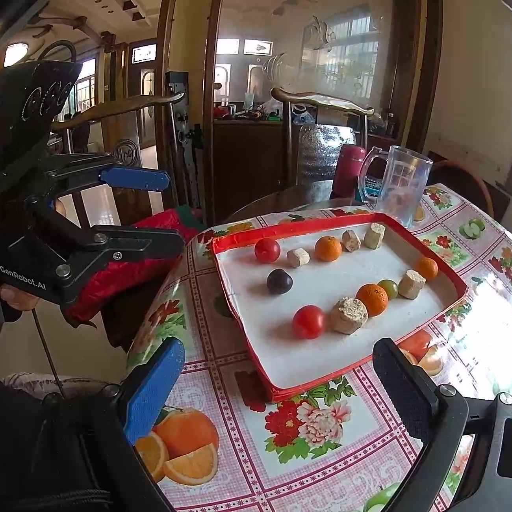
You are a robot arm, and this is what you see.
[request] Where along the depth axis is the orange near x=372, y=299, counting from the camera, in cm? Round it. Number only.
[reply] 24
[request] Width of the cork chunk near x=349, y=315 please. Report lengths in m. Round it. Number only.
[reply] 0.04
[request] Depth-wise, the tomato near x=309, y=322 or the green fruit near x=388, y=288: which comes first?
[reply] tomato
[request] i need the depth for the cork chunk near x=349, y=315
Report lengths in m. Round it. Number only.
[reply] 0.22
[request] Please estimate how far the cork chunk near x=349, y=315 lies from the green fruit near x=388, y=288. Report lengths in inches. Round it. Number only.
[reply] 3
